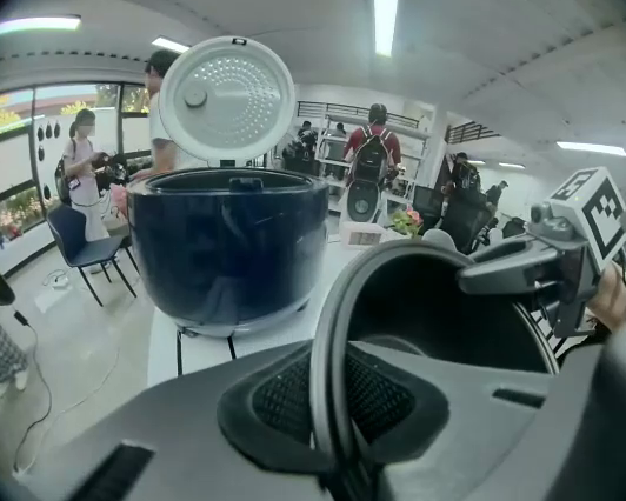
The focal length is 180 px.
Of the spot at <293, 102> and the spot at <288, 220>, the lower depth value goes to the spot at <288, 220>.
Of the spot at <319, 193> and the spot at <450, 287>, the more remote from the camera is the spot at <319, 193>.
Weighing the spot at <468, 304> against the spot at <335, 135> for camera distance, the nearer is the spot at <468, 304>.
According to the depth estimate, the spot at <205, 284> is 6.4 inches from the camera.
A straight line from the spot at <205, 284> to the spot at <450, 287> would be 9.5 inches long.
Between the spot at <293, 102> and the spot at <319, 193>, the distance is 11.5 inches.
